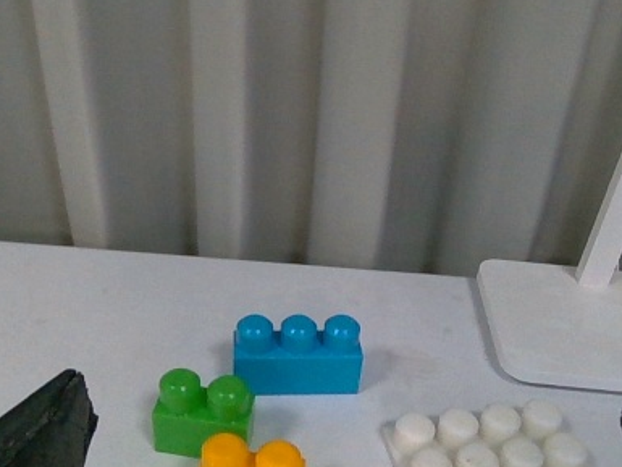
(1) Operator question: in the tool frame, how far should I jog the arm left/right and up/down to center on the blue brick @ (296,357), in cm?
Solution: 0.4 to the left, 22.4 down
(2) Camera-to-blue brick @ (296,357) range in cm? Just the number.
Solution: 47.5
